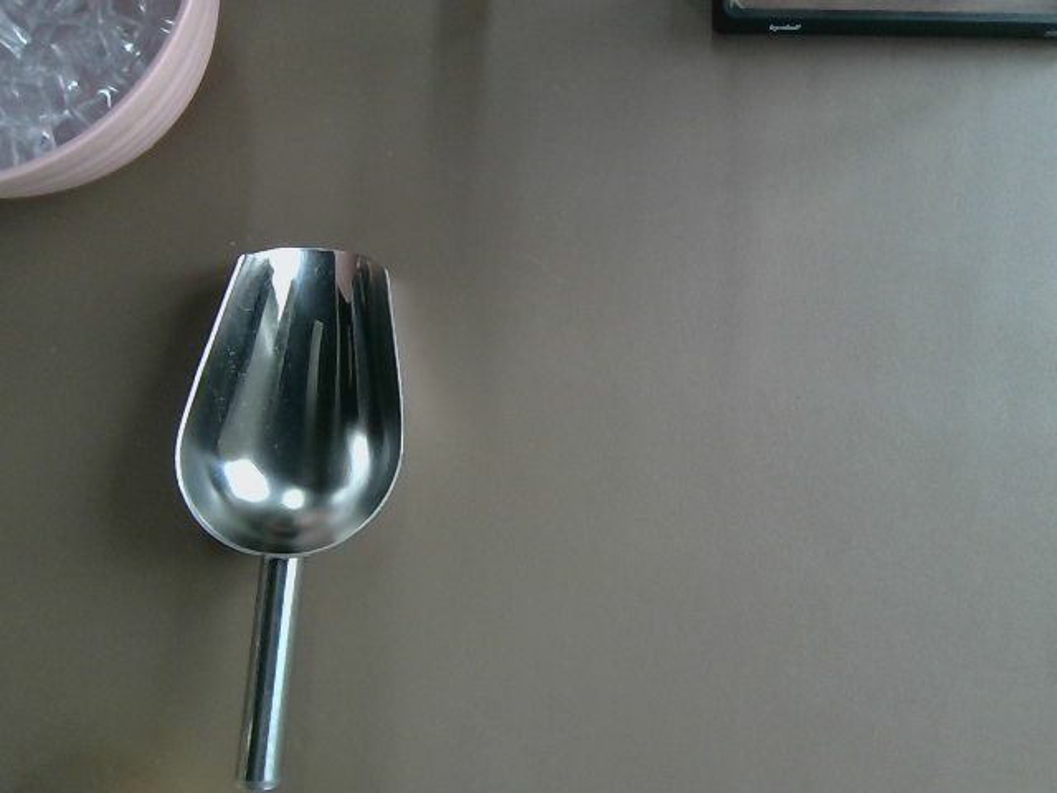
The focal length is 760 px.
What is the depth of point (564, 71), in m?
0.392
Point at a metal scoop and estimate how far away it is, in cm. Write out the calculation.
Position in the image: (291, 428)
Endpoints: (179, 480), (347, 536)
Size in the image = √((347 − 179)² + (536 − 480)²) = 177 px
True size ≈ 7.7 cm
Depth = focal length × true size ÷ size in the image = 760 × 7.7 ÷ 177 = 33.1 cm
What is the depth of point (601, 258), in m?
0.389
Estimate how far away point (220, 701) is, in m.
0.371
